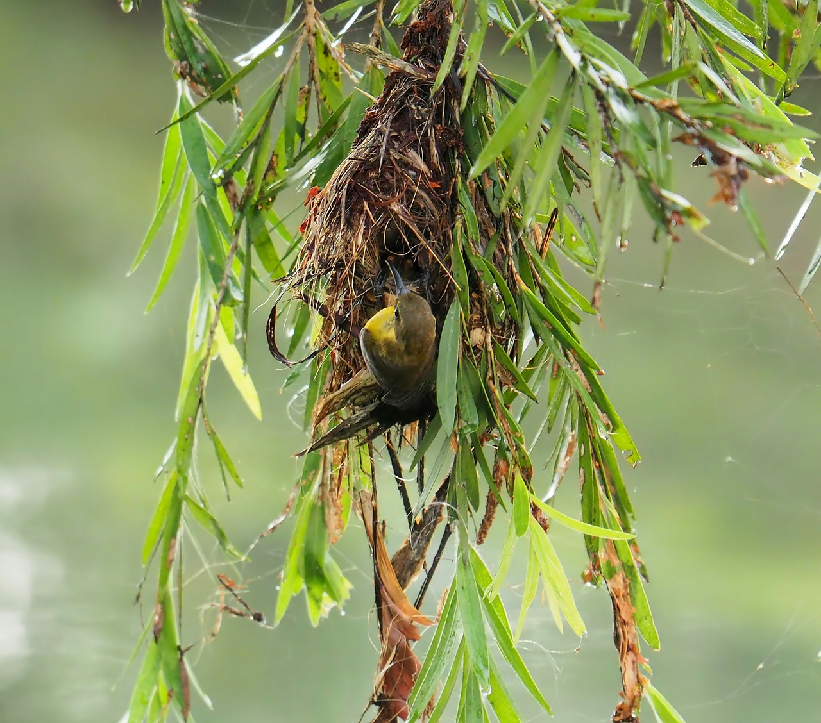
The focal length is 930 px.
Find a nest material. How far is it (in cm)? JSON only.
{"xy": [385, 211], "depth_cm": 42.7}
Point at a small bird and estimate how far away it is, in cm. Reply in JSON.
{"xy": [385, 370], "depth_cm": 39.2}
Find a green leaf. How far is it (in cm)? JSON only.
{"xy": [503, 629], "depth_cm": 39.7}
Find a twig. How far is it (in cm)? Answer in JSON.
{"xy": [400, 480], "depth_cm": 48.3}
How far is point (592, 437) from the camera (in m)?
0.43
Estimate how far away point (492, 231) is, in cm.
42.2
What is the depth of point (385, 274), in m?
0.43
